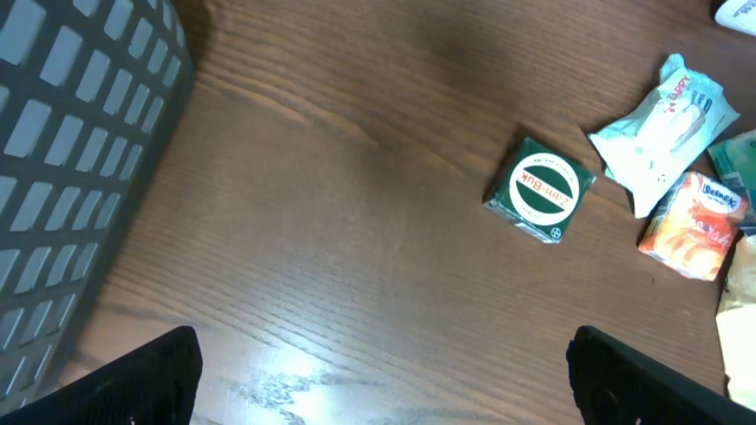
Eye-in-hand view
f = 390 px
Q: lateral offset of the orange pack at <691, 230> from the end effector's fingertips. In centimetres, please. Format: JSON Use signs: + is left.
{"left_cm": -24.3}
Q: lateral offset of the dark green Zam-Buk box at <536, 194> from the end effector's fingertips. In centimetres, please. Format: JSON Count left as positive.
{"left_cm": -12.2}
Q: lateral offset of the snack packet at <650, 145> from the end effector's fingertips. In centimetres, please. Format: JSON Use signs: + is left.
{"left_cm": -21.0}
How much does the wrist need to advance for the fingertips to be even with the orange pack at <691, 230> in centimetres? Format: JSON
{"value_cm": 19.0}
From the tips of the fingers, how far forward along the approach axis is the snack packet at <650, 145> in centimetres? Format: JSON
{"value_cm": 21.8}
